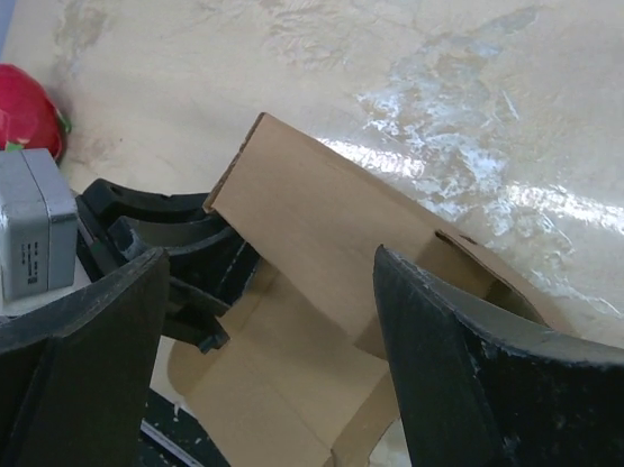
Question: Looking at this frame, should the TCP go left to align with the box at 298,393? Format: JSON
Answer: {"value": false}

